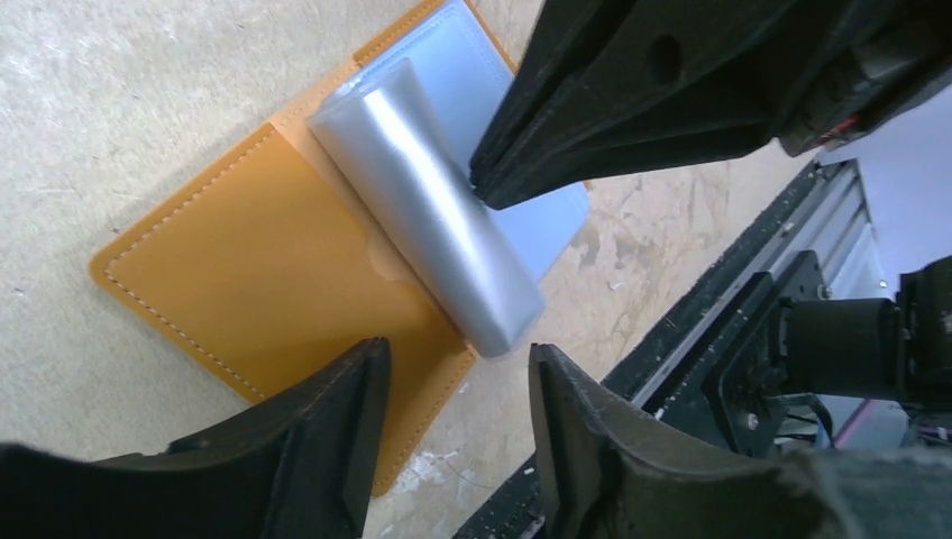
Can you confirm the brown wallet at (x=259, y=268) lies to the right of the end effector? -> No
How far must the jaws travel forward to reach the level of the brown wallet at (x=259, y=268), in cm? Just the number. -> 0.9
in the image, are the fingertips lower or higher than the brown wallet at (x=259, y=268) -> Lower
